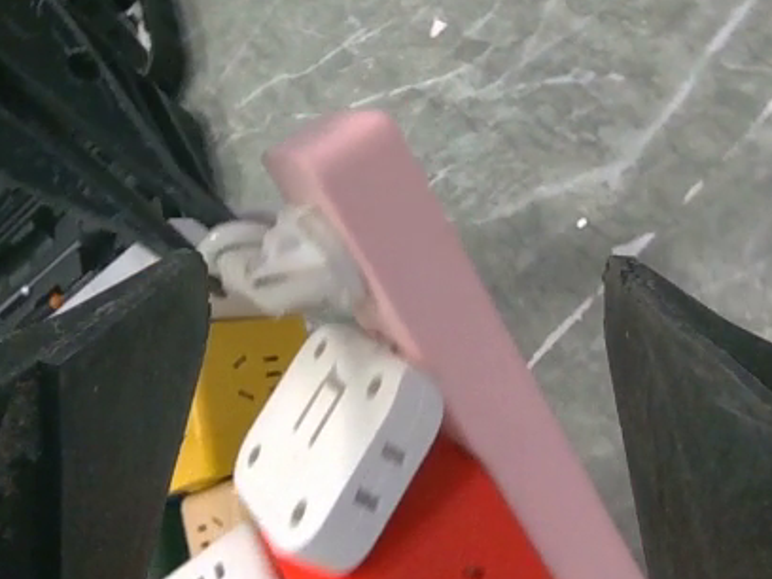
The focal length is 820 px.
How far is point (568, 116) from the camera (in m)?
0.390
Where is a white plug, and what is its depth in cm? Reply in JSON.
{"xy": [339, 441], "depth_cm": 21.0}
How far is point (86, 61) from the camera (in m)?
0.219
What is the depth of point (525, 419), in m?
0.233
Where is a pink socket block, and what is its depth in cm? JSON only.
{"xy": [345, 171], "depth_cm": 20.5}
